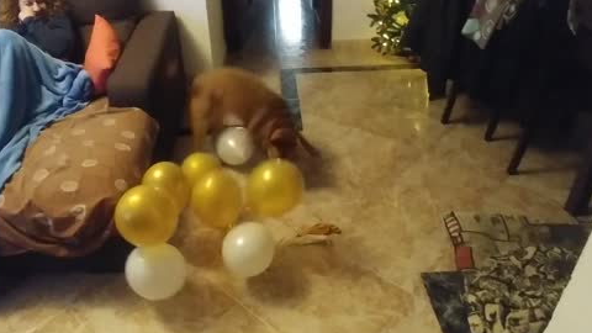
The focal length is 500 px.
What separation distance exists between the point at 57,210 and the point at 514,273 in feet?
4.85

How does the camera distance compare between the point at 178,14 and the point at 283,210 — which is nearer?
the point at 283,210

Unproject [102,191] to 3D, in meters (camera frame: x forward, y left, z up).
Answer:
(1.56, 0.61, -0.08)

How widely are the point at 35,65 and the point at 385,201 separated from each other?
1522 millimetres

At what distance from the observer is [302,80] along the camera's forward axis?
306cm

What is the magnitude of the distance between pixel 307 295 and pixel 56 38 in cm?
154

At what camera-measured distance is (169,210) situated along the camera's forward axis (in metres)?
1.57

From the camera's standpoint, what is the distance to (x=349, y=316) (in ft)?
5.42

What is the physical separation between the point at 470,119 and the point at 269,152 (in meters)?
1.16

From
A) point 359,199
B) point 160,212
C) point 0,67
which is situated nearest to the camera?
point 160,212

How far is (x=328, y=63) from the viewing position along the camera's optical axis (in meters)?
3.29

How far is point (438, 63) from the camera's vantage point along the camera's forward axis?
2.40 m

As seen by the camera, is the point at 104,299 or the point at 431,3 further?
the point at 431,3

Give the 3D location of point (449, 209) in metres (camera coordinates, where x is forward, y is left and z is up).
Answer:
(2.09, -0.62, -0.17)

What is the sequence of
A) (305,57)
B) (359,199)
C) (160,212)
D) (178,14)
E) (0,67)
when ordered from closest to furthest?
(160,212), (0,67), (359,199), (178,14), (305,57)

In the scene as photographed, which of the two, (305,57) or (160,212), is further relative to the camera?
(305,57)

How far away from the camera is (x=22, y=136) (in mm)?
1820

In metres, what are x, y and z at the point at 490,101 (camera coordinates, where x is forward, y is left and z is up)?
(2.46, -0.92, 0.31)

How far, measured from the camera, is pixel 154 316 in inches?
64.5

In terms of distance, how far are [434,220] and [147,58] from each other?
4.32 ft

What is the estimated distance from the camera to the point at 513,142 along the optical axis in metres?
2.52

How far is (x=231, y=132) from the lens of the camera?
218cm

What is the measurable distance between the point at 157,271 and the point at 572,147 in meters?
2.03
